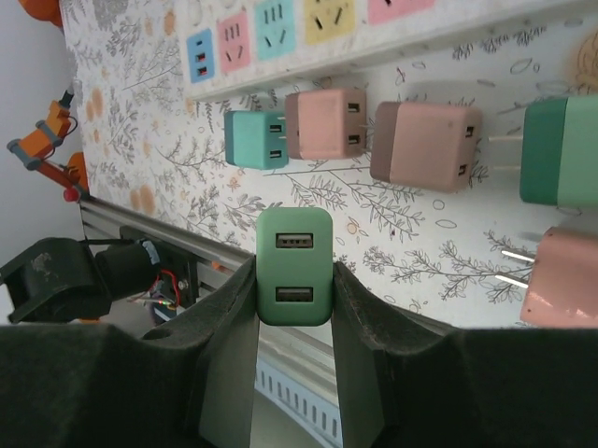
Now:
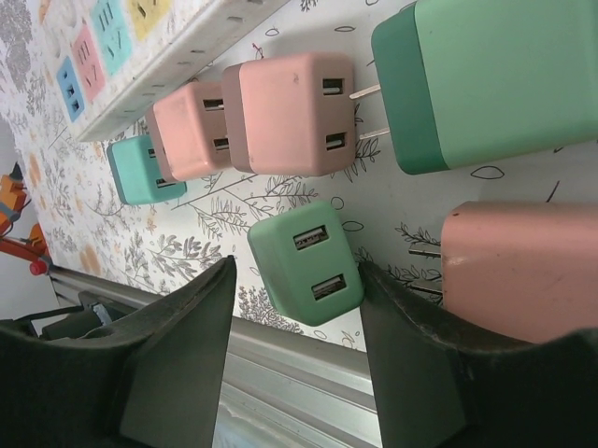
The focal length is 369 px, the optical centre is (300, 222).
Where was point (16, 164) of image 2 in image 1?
[67, 92]
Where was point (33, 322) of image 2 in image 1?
[89, 246]
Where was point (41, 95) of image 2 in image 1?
[131, 40]
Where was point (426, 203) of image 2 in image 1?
[515, 220]
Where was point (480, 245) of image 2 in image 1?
[566, 257]
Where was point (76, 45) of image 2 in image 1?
[224, 23]
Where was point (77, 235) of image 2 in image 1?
[133, 174]
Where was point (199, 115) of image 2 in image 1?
[343, 115]
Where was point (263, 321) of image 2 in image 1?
hidden
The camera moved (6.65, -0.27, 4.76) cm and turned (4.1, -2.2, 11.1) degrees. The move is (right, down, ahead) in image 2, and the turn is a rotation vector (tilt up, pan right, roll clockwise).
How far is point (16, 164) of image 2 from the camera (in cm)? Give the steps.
Same point in image 1: (67, 92)
Lens distortion: small
With the camera's turn undone = (67, 92) rotated by (-4.1, 2.2, -11.1) degrees = (73, 167)
Parallax in x = 73 - 16 = 57 px
Pixels from centre = 73 - 300 = -227 px
Depth = (focal length * move right - pixels from centre * move ahead) / parallax = (369 * 6.65 - (-227) * 4.76) / 57 = (2453.85 - (-1080.52)) / 57 = 3534.37 / 57 = 62.0 cm
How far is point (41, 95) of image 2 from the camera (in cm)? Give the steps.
Same point in image 1: (131, 40)
Lens distortion: small
With the camera's turn undone = (131, 40) rotated by (-4.1, 2.2, -11.1) degrees = (125, 107)
Parallax in x = 125 - 41 = 84 px
Pixels from centre = 125 - 300 = -175 px
Depth = (focal length * move right - pixels from centre * move ahead) / parallax = (369 * 6.65 - (-175) * 4.76) / 84 = (2453.85 - (-833)) / 84 = 3286.85 / 84 = 39.1 cm
